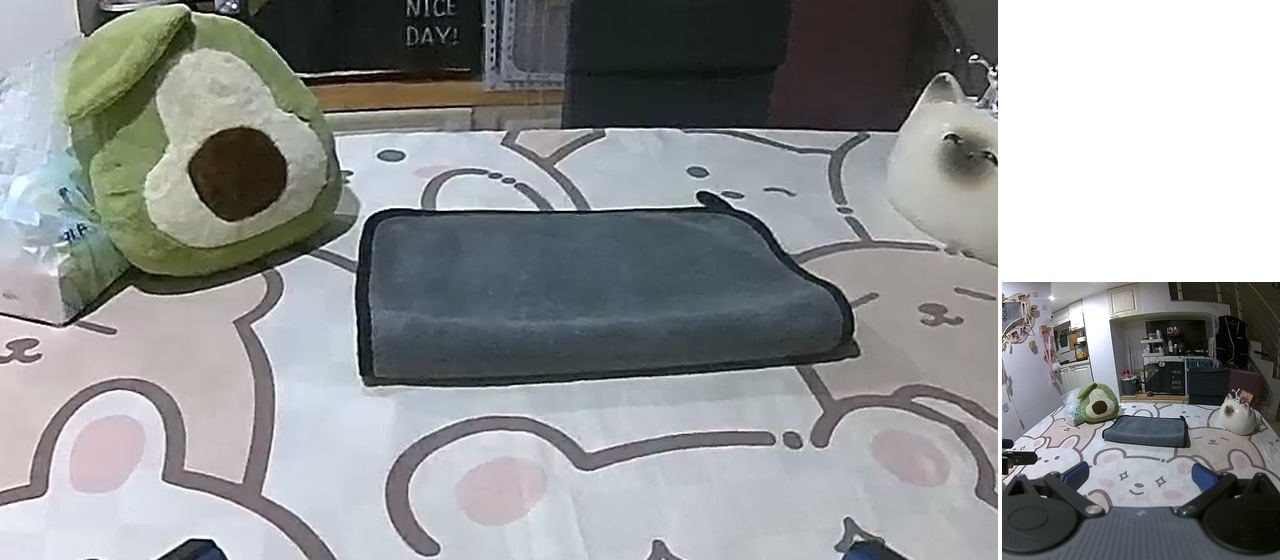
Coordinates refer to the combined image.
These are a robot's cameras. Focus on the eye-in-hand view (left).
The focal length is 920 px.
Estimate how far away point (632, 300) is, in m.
0.56
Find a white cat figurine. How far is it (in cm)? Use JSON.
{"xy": [983, 183], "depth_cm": 64.4}
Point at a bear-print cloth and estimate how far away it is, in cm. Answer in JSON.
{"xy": [536, 495], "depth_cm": 44.8}
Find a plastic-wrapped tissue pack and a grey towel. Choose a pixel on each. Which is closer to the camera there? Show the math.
Plastic-wrapped tissue pack: pixel (39, 250), depth: about 51.7 cm
Grey towel: pixel (598, 293), depth: about 57.6 cm
Comparison: 51.7 < 57.6
Answer: plastic-wrapped tissue pack
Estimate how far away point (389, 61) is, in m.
2.28
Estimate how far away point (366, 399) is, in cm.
50.2
